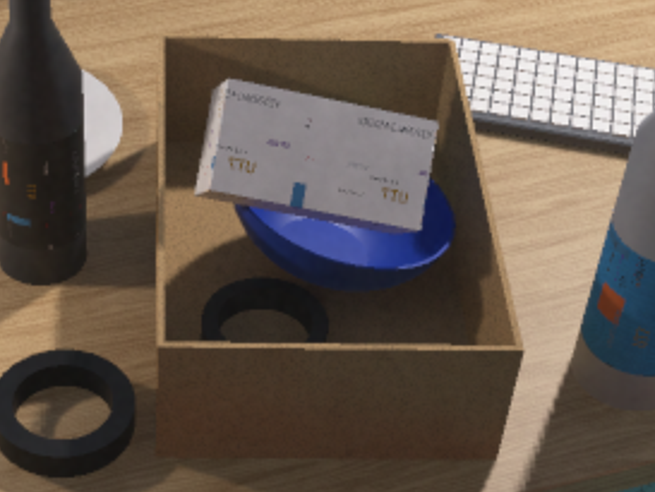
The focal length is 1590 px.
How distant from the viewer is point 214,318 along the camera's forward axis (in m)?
1.27

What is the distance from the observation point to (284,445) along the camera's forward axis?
1.19 meters

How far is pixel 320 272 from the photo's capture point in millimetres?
1238

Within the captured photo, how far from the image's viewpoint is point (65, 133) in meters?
1.22

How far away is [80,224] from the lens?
1.30m

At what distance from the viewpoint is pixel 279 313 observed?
131.3cm

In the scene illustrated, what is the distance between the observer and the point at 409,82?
1.44m

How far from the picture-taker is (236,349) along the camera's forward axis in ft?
3.67
